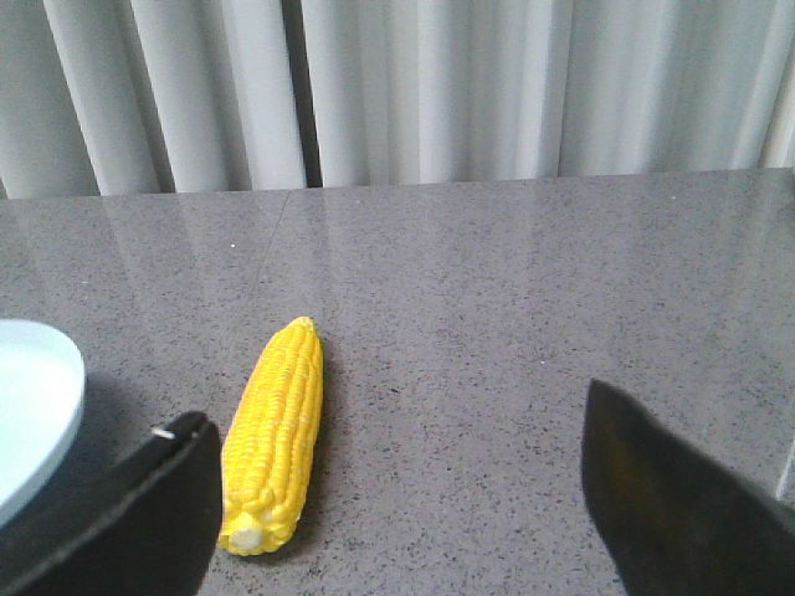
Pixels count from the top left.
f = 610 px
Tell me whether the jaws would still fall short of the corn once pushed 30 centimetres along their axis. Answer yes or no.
no
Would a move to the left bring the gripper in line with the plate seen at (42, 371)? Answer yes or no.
yes
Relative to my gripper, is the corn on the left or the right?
Should be left.
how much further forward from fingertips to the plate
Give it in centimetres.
About 26.5 centimetres.
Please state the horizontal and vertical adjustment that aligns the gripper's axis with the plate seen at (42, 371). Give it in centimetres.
Move the gripper 23.9 centimetres left and 12.8 centimetres down.
